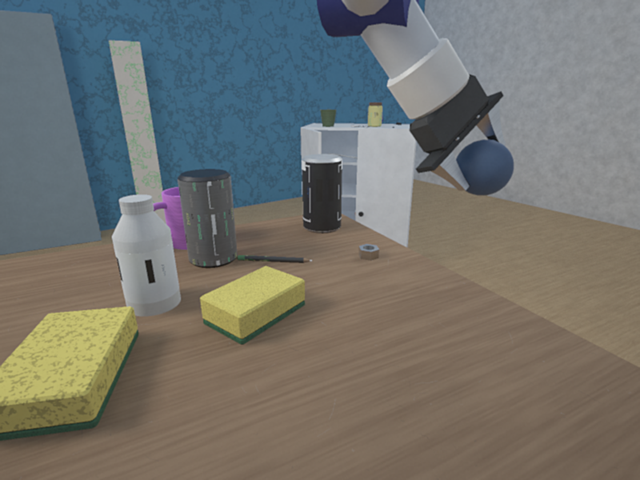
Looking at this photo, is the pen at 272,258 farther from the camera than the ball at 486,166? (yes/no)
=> yes
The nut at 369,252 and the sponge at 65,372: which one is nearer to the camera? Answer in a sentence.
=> Of the sponge at 65,372 and the nut at 369,252, the one nearer the lens is the sponge.
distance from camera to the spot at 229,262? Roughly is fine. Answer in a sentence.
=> In camera coordinates, the spot at 229,262 has a depth of 51 cm.
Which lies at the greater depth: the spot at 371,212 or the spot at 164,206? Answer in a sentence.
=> In this photo, of the spot at 371,212 and the spot at 164,206, the more distant one is the spot at 371,212.
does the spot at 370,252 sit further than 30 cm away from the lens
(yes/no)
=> yes
